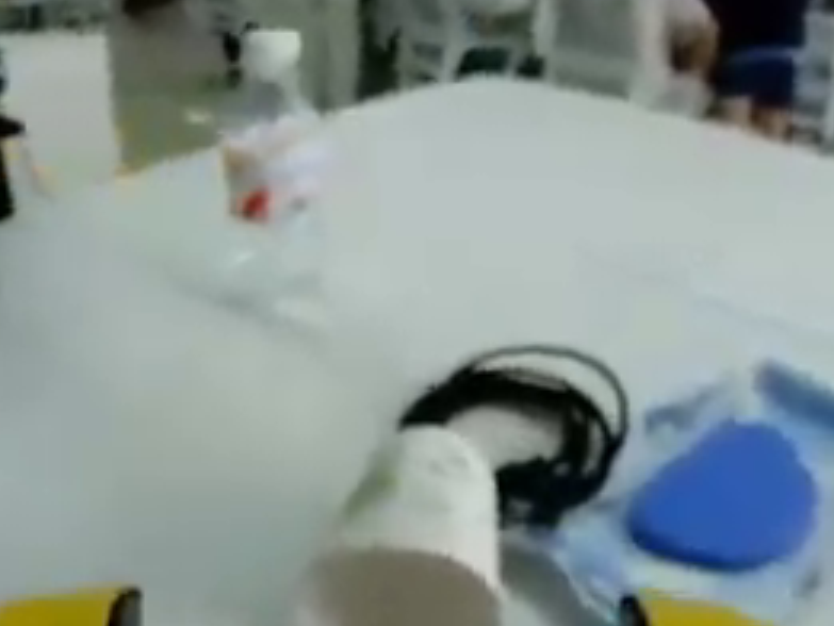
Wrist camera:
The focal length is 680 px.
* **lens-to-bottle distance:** 37.3 centimetres
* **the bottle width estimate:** 5.9 centimetres
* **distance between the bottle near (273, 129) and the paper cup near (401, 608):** 27.0 centimetres
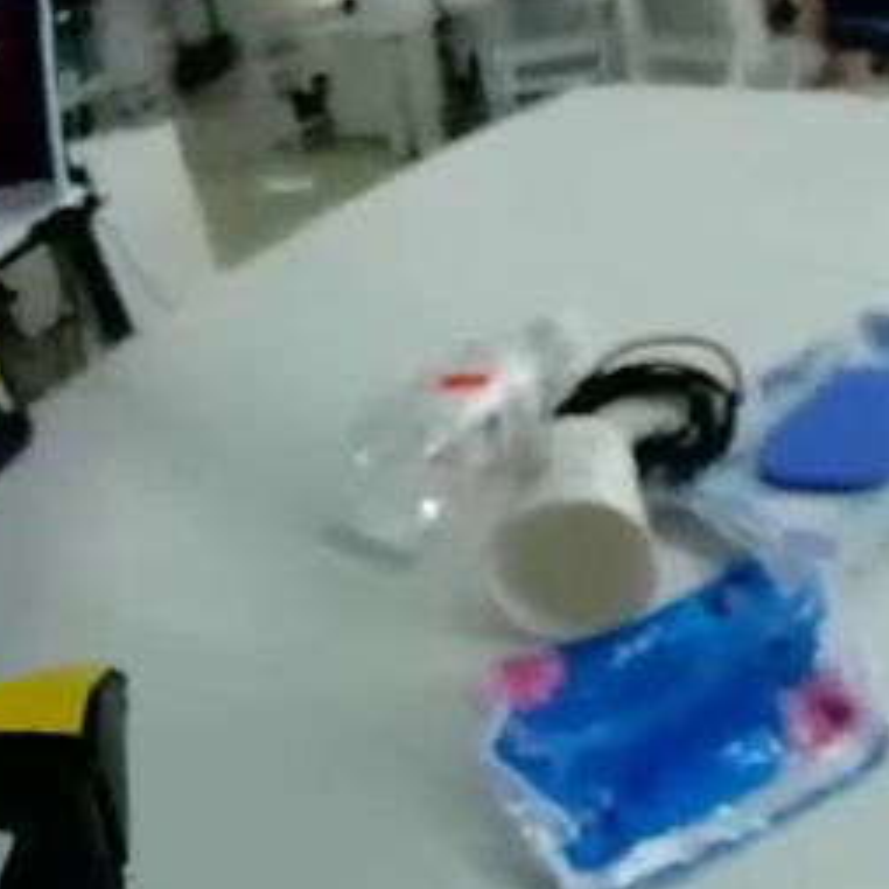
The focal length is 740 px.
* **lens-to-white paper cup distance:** 27.9 centimetres
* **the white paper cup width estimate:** 5.7 centimetres
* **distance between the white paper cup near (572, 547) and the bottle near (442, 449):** 10.8 centimetres
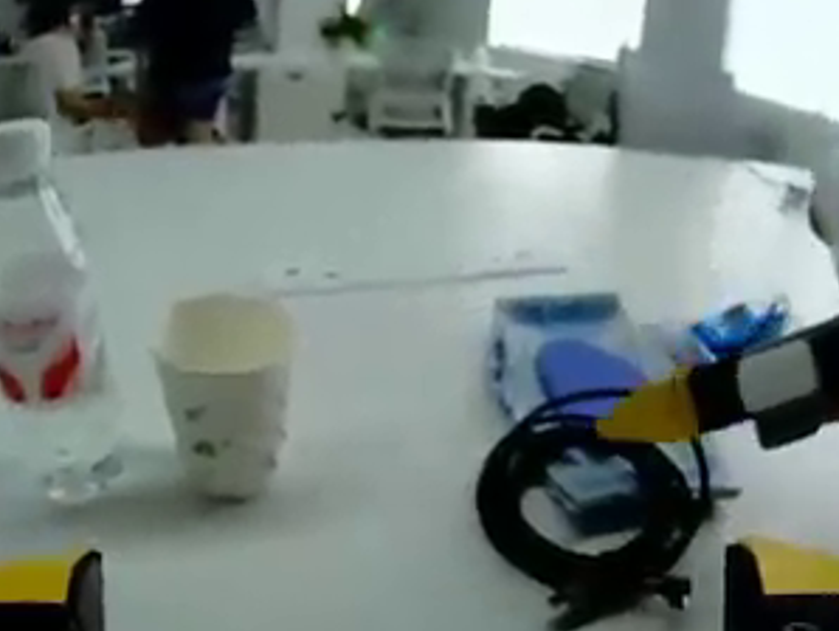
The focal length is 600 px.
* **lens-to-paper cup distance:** 28.1 centimetres
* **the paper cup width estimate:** 5.2 centimetres
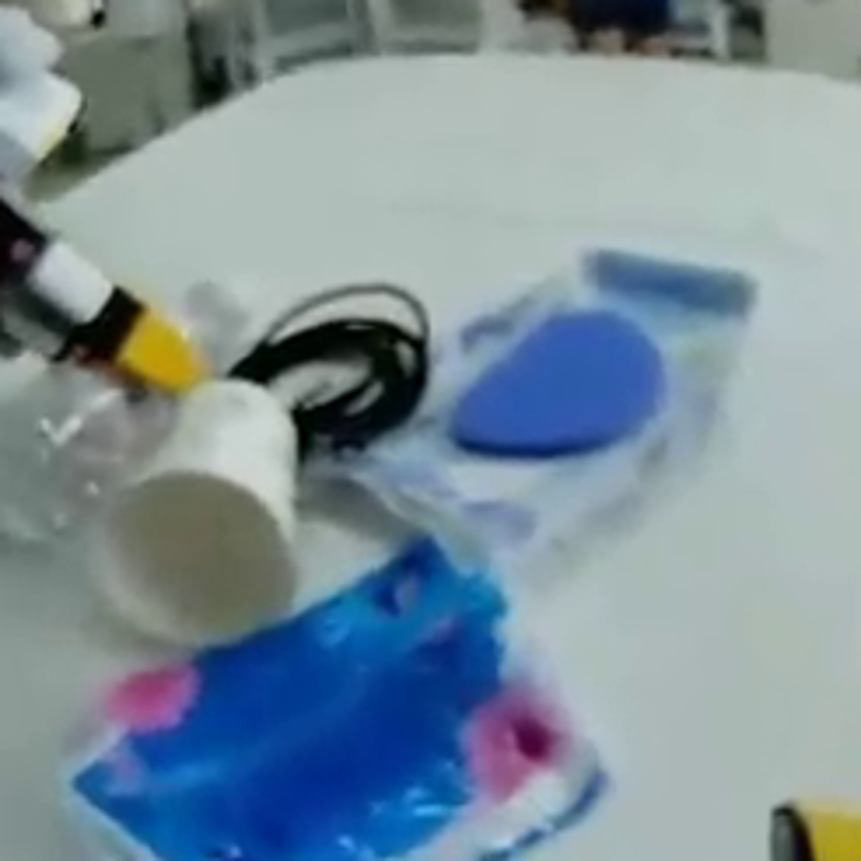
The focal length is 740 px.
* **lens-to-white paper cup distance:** 22.8 centimetres
